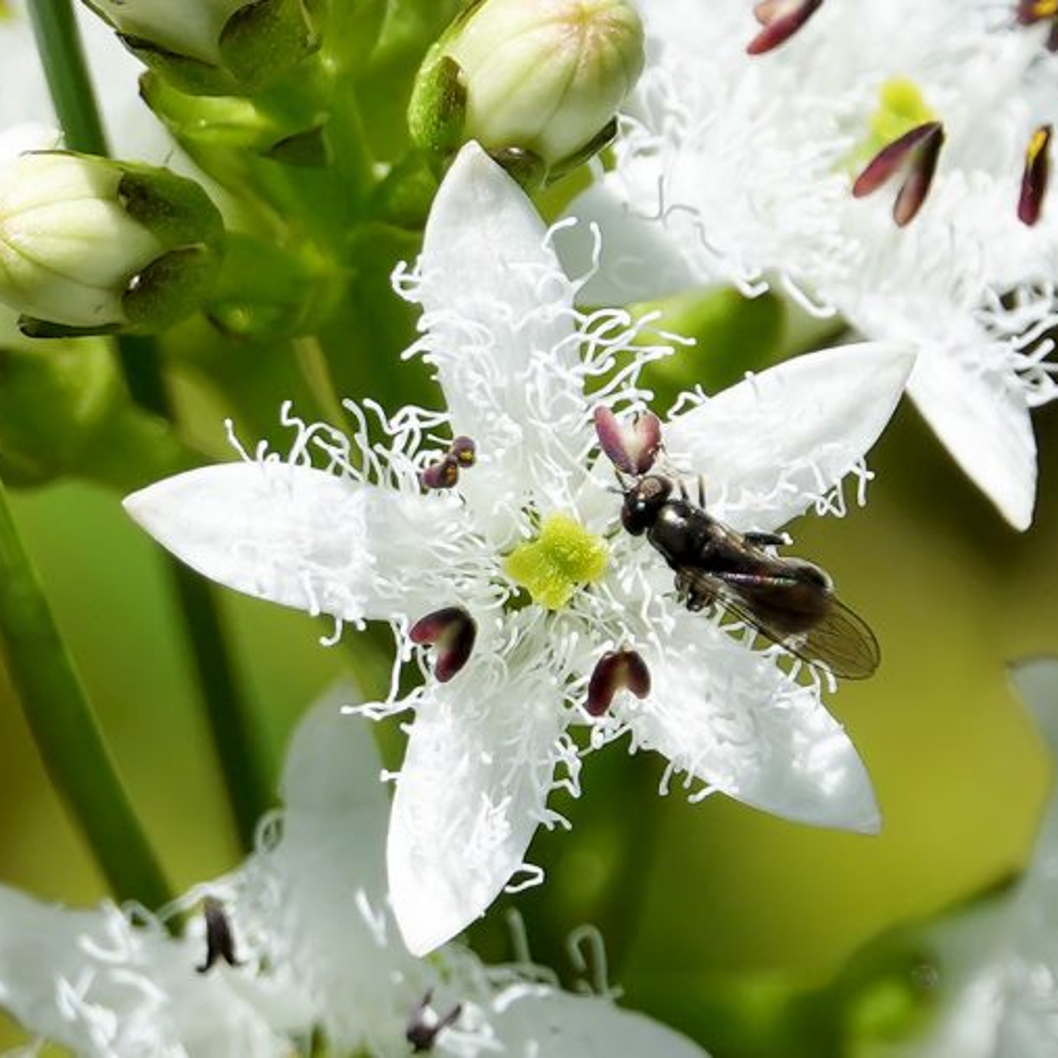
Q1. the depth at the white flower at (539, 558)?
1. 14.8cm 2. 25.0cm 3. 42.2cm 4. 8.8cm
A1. 4.

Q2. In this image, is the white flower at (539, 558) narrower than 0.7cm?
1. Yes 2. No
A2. 2.

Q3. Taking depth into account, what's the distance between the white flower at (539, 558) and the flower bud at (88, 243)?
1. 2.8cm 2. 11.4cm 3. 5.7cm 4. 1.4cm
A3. 4.

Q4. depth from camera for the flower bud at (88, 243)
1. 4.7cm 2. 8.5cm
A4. 2.

